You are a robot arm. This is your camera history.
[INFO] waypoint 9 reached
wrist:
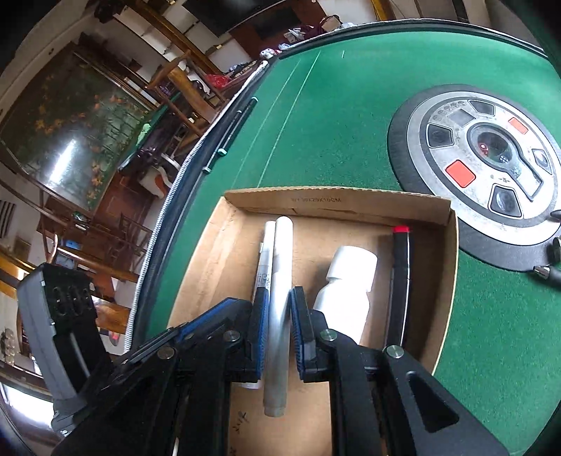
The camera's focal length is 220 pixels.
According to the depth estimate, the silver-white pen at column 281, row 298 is 12.4 centimeters from the camera.
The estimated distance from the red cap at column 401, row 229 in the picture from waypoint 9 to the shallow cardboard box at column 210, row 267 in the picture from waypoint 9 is 17.1 centimeters.
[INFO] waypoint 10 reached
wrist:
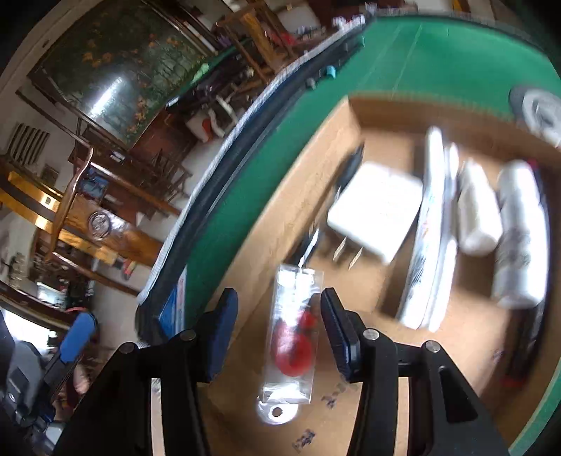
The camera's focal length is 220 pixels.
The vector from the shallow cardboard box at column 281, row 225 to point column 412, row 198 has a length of 9.4 centimeters.
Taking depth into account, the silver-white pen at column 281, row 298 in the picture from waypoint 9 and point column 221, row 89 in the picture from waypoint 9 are 264.8 centimeters apart.
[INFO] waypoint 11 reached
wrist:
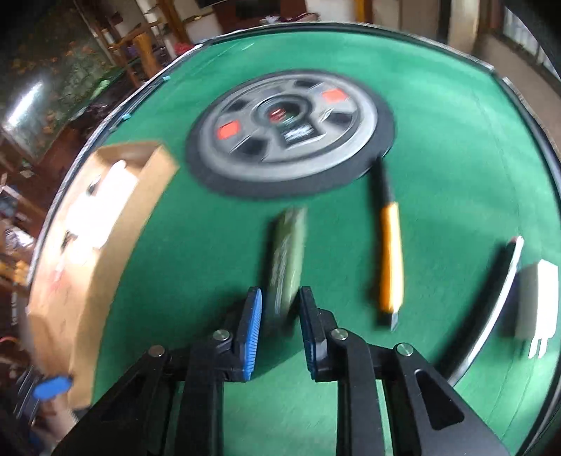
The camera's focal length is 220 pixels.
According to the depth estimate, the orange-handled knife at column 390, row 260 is 12.1 centimeters from the camera.
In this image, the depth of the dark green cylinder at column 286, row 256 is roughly 13.2 centimeters.
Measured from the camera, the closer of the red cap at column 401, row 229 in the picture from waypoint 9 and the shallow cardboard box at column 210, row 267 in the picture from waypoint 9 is the red cap.
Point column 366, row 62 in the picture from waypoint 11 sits 23.5 centimeters from the camera.
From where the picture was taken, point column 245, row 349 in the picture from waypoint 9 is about 7.2 centimeters away.
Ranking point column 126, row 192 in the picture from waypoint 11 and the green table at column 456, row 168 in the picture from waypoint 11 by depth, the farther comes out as point column 126, row 192 in the picture from waypoint 11.
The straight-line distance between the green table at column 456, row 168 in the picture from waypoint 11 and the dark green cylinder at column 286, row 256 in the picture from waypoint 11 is 17.2 centimeters.
